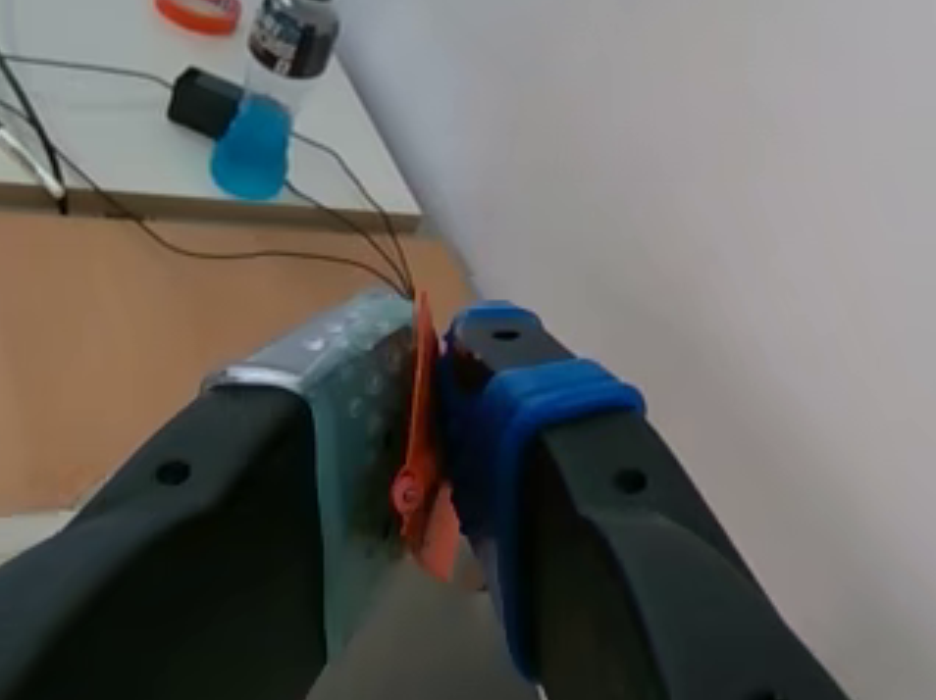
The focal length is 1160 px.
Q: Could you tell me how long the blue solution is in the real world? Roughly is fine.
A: At full length, the blue solution measures close to 9cm.
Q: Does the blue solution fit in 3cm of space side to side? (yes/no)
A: no
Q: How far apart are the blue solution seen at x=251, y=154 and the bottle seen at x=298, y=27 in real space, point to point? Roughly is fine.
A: Measured in 3D, the distance from the blue solution seen at x=251, y=154 to the bottle seen at x=298, y=27 is 14cm.
